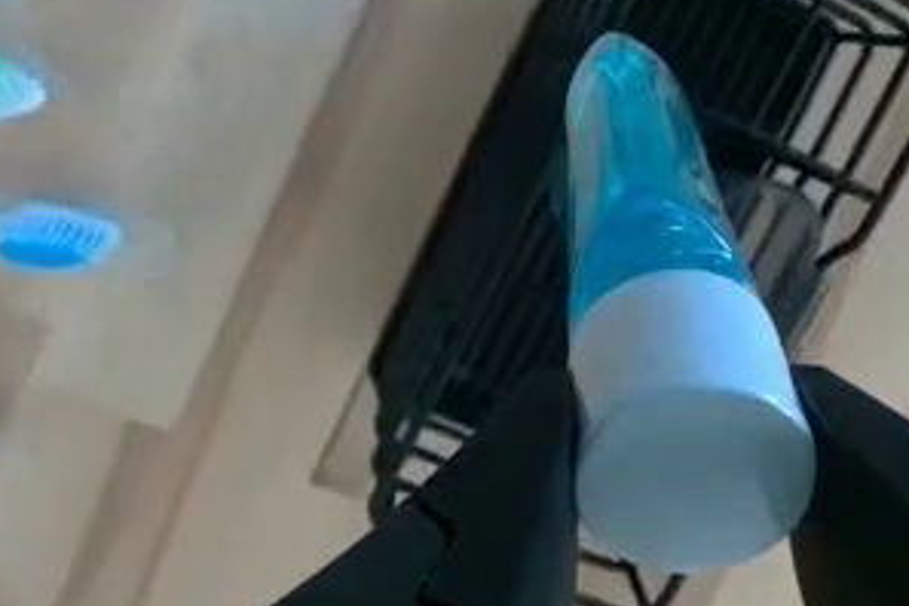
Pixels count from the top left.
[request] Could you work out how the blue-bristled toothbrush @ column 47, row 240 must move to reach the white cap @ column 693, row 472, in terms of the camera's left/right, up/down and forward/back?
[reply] 6.4 inches right, 0.9 inches down, 7.2 inches back
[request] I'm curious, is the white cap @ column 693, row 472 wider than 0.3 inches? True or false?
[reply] true
